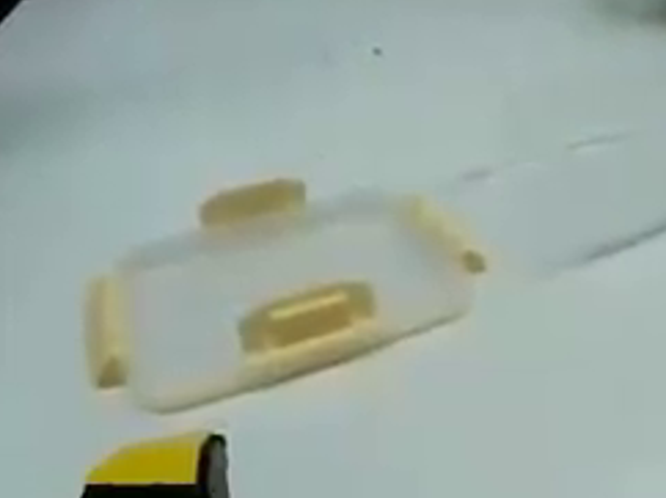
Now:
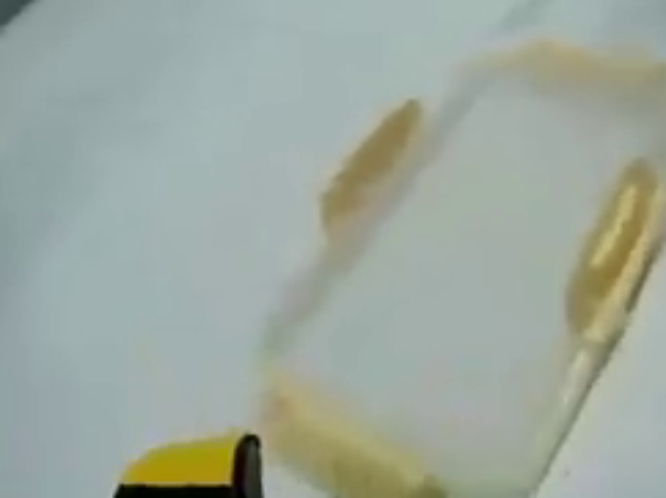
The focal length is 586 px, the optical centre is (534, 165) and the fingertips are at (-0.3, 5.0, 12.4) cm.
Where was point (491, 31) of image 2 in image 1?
[430, 182]
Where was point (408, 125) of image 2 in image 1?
[287, 197]
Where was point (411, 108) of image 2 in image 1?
[294, 187]
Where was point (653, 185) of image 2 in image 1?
[369, 308]
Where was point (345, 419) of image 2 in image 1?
[120, 318]
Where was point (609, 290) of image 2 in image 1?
[282, 342]
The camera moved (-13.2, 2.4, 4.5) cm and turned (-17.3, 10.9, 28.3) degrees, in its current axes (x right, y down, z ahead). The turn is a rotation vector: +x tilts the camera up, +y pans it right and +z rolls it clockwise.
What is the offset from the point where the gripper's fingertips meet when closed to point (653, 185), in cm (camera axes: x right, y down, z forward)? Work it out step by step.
Match in image 1: (369, 308)
Lens distortion: small
Corrected for the turn = (369, 308) rotated by (17.3, -10.9, -28.3) degrees = (304, 227)
Parallax in x = 304 − 653 = -349 px
Pixels from centre = 304 − 534 = -230 px
Depth = (focal length × move right − pixels from centre × move ahead) / parallax = (586 × (-13.2) − (-230) × 4.5) / (-349) = (-7735.2 − (-1035)) / (-349) = -6700.2 / (-349) = 19.2 cm
Right of the camera = (x − centre x) × depth / focal length = (653 − 534) × 19.2 / 586 = 3.9 cm
Down from the camera = (y − centre y) × depth / focal length = (185 − 165) × 19.2 / 586 = 0.7 cm
From the fingertips = (right, down, depth) − fingertips = (3.9, 0.7, 19.2) − (-0.3, 5.0, 12.4) = (4.2, -4.3, 6.8) cm
Is that point where the fingertips would close? no
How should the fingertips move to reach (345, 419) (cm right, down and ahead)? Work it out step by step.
Match in image 1: (120, 318)
Lens distortion: too large to triangulate
Depth ≈ 16.7 cm
Right of the camera ≈ -6.0 cm
Down from the camera ≈ 8.1 cm
From the fingertips = (right, down, depth) − fingertips = (-6.0, 8.1, 16.7) − (-0.3, 5.0, 12.4) = (-5.7, 3.1, 4.3) cm
Is that point where the fingertips would close? no
